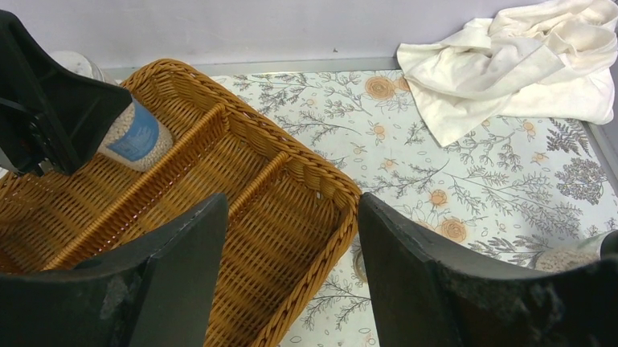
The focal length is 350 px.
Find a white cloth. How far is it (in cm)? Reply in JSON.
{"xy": [524, 62], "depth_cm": 36.3}
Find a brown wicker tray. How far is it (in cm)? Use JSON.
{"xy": [39, 222], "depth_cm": 36.4}
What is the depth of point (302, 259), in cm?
35.3
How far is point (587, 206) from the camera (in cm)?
39.6
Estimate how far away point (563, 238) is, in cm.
37.9
